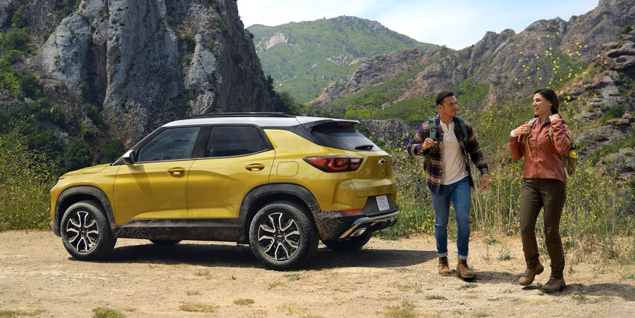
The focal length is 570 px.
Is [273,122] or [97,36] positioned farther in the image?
[97,36]

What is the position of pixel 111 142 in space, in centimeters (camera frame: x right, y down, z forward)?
(-2580, -211, 7112)

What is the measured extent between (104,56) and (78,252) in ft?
258

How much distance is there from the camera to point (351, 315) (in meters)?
4.77

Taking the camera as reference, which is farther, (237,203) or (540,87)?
(540,87)

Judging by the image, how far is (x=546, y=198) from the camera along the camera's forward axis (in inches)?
201

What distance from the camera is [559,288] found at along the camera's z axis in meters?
5.22

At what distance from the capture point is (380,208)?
669cm

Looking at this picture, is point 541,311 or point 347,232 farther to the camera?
point 347,232

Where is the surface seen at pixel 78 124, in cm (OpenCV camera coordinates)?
(-3061, -446, 7256)

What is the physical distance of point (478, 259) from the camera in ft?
23.4

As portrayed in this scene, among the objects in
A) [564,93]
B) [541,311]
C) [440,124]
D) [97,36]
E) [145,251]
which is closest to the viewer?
[541,311]

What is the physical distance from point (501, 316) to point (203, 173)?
3.86 meters

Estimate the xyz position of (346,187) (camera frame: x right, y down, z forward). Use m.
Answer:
(0.33, 0.32, 6.35)

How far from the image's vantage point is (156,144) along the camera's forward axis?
7430 mm

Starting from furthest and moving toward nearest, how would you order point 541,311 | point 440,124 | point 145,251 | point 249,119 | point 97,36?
point 97,36 → point 145,251 → point 249,119 → point 440,124 → point 541,311

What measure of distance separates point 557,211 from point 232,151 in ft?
12.3

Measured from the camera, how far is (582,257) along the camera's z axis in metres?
6.55

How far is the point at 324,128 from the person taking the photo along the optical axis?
6.80 metres

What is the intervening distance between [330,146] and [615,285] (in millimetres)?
3236

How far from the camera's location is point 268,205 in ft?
21.6

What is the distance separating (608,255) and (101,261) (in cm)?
638

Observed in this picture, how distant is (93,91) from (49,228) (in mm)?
72915
